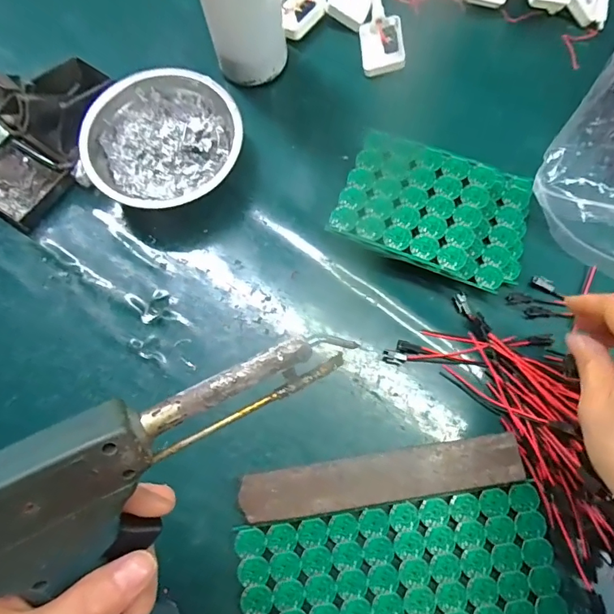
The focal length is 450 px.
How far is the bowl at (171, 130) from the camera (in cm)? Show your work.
Opposite edges: (78, 138), (243, 138)
Physical size ≈ 13.9 cm
Apparent size = 243 - 78 = 165 px
Distance = focal length * physical size / apparent size = 450 * 13.9 / 165 = 37.9 cm
